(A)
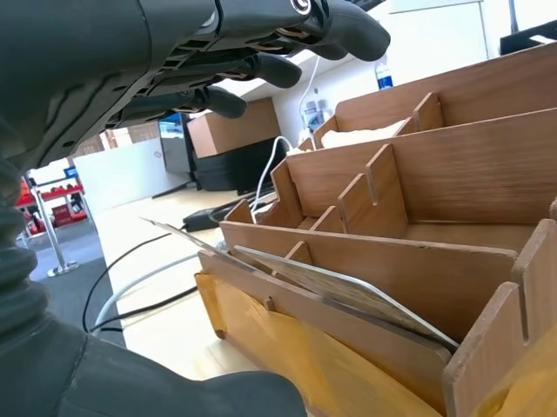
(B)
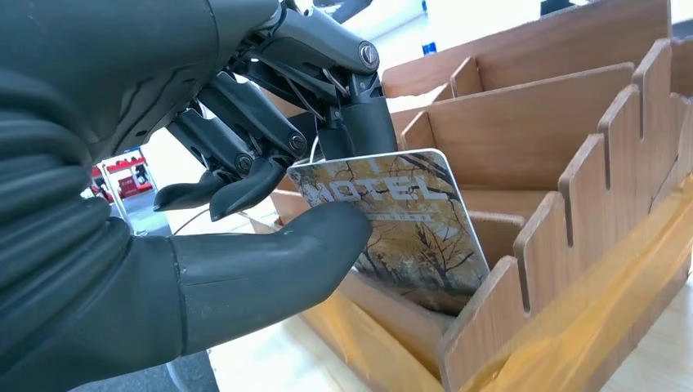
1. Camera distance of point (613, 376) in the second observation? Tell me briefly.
Point (613, 376) in the second observation has a depth from the camera of 13.3 cm.
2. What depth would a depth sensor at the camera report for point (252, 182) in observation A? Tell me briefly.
The camera sees point (252, 182) in observation A at a depth of 100.4 cm.
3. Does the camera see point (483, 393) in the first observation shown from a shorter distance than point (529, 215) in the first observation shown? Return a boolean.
True
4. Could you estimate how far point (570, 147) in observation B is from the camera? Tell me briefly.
The depth of point (570, 147) in observation B is 15.1 cm.
